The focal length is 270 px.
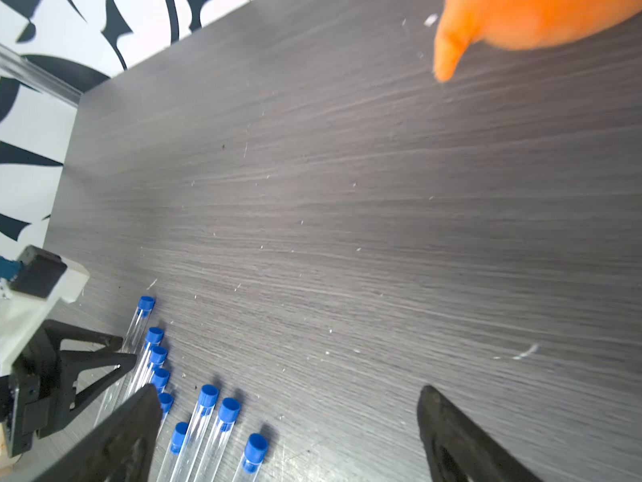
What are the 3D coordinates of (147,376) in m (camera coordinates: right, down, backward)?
(-0.189, 0.137, -0.274)

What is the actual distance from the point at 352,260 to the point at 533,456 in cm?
13.1

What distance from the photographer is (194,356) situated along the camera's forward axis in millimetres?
260

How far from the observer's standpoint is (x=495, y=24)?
144 millimetres

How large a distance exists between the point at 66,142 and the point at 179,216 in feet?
1.767

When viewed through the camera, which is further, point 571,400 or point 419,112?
point 419,112

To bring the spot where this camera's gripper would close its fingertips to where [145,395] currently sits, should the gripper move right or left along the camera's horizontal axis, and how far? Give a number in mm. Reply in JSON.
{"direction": "left", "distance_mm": 42}

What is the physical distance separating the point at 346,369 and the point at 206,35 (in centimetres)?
44.6

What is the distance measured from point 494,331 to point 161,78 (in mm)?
530

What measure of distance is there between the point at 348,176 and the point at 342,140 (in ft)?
0.103

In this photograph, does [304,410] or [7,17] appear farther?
[7,17]

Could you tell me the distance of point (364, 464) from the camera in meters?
0.171

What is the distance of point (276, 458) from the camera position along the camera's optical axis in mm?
199

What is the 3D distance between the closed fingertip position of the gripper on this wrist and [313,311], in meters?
0.113

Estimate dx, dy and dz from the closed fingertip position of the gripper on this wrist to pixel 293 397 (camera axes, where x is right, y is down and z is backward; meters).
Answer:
(-0.014, 0.059, -0.108)

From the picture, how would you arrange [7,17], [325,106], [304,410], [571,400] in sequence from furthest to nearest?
[7,17] > [325,106] > [304,410] > [571,400]

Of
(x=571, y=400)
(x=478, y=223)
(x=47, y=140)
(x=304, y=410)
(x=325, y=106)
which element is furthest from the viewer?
(x=47, y=140)

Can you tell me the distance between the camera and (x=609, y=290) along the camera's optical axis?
139 millimetres

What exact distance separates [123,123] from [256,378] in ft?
1.608

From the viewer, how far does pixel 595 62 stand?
0.159m

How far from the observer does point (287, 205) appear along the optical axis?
241 mm

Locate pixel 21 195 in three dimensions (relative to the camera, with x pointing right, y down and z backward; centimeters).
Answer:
(-64.8, -9.3, -52.2)

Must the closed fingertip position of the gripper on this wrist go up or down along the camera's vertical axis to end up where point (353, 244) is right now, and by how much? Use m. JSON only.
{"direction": "up", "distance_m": 0.049}

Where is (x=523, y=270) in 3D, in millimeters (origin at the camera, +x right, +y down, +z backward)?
(107, 15, -155)

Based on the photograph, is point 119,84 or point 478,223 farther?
point 119,84

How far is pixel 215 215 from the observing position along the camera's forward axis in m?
0.285

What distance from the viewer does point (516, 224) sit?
0.526 feet
